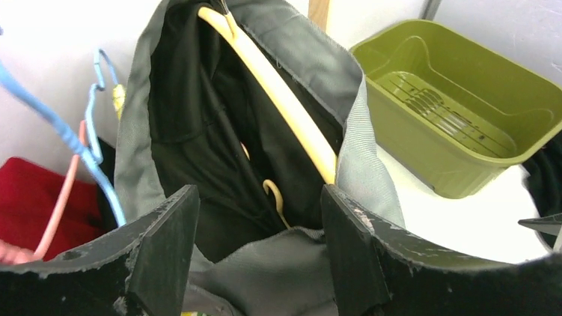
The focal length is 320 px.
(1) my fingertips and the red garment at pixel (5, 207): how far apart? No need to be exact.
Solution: Looks like 38 centimetres.
